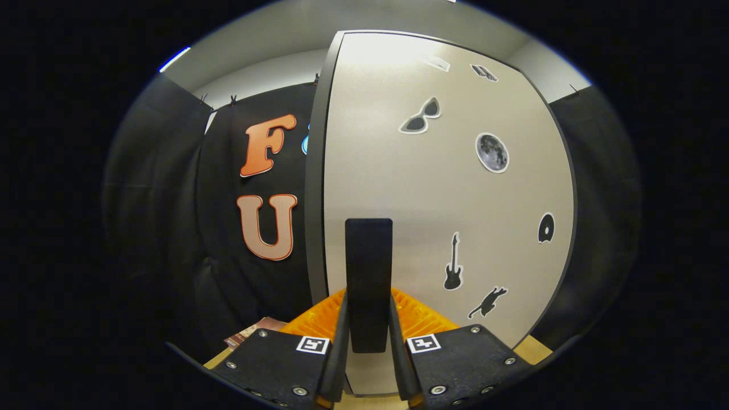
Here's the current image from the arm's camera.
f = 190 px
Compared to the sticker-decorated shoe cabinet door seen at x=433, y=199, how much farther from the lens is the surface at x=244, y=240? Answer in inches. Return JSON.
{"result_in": 20.1}
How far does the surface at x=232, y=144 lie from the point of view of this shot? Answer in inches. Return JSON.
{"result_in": 25.6}
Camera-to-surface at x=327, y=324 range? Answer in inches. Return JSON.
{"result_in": 3.5}
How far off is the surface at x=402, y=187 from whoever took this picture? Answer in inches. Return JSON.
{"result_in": 5.9}
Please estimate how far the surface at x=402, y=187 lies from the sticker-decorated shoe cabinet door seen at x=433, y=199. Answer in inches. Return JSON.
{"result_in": 1.1}
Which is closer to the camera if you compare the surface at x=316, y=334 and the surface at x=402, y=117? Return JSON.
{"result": "surface at x=316, y=334"}
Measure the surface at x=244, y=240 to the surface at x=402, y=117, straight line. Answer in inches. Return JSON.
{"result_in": 31.5}
